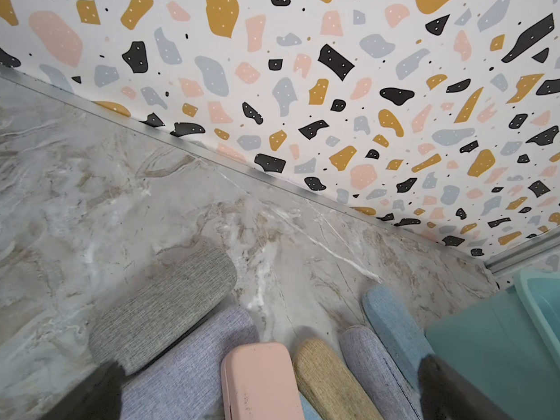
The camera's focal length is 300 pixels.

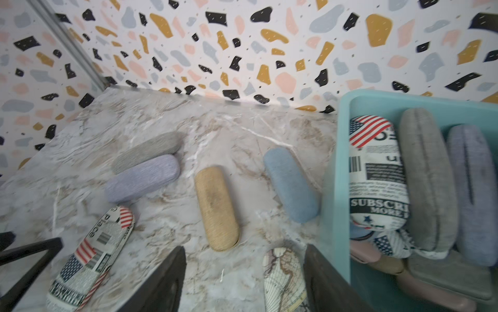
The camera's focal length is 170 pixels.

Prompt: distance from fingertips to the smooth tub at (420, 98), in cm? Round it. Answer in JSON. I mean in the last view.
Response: {"answer_cm": 30}

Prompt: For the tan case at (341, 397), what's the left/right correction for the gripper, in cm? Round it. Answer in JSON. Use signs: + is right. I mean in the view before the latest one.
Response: {"right_cm": 8}

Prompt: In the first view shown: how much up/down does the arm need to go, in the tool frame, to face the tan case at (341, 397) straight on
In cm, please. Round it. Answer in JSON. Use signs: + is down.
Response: {"down_cm": 24}

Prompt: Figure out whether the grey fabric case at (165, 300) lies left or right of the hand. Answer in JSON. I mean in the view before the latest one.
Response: {"answer": "left"}

